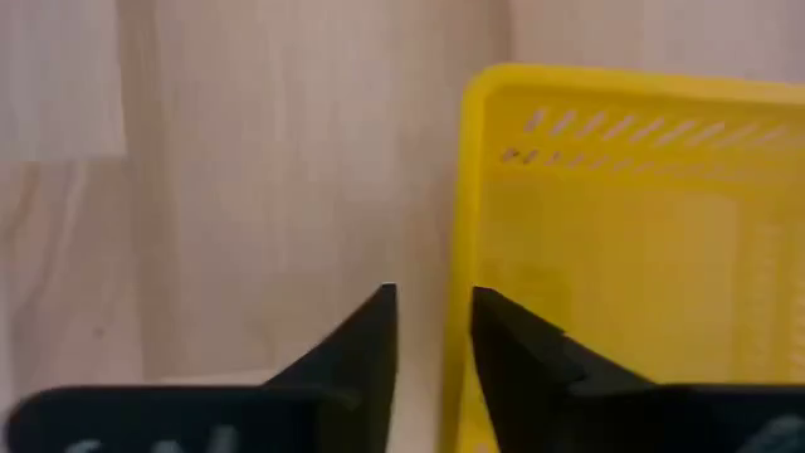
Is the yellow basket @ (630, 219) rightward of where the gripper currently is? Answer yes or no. yes
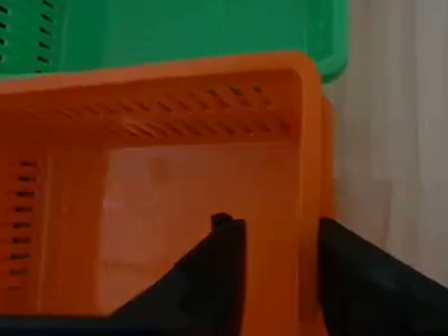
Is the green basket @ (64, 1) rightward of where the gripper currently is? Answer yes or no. no
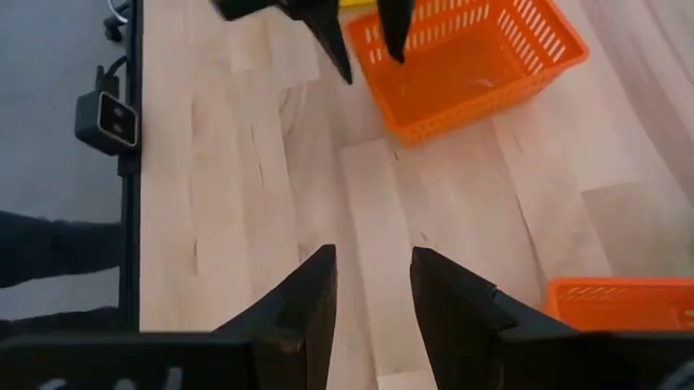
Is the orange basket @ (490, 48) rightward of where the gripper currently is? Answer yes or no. yes
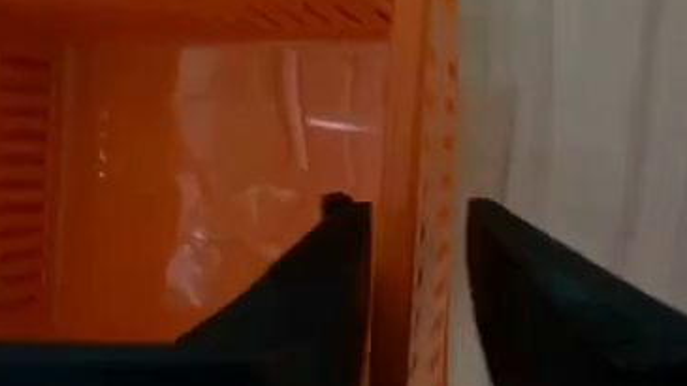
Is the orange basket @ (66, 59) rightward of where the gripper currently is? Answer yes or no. no
